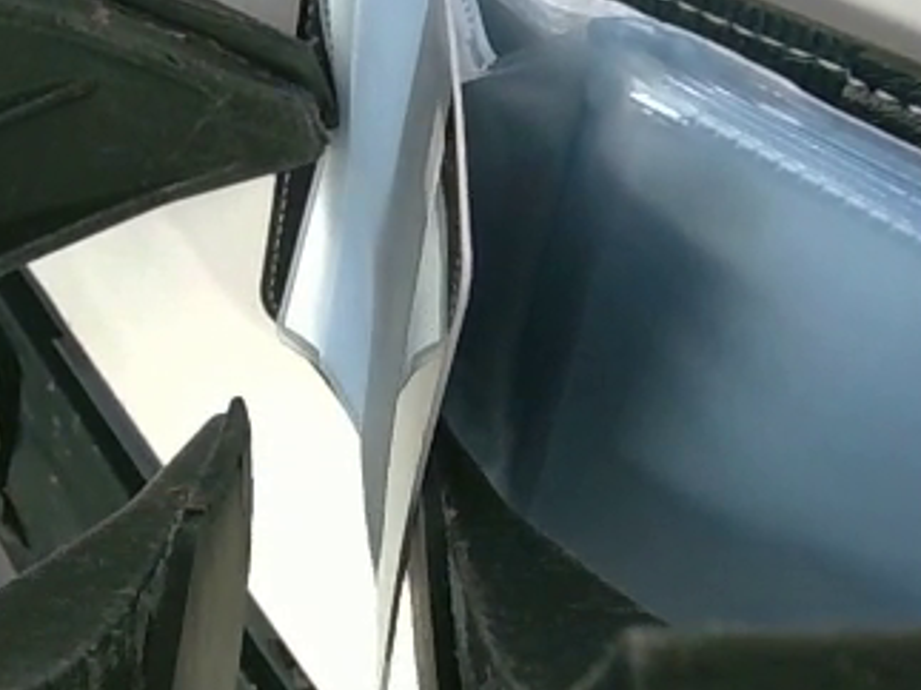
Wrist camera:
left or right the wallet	Right.
